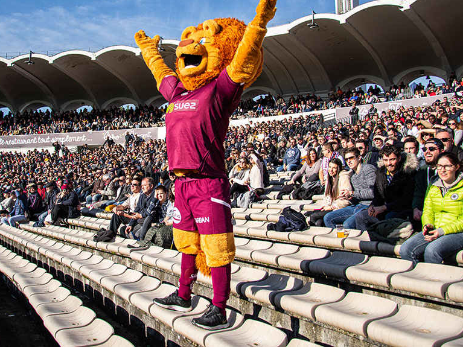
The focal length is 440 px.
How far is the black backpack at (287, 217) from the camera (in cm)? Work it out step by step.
Endpoints: (266, 226), (307, 226)
Actual size ≈ 36.1 cm
Size in the image = 307 - 266 = 41 px
Depth = focal length * actual size / size in the image = 440 * 36.1 / 41 = 387.4 cm
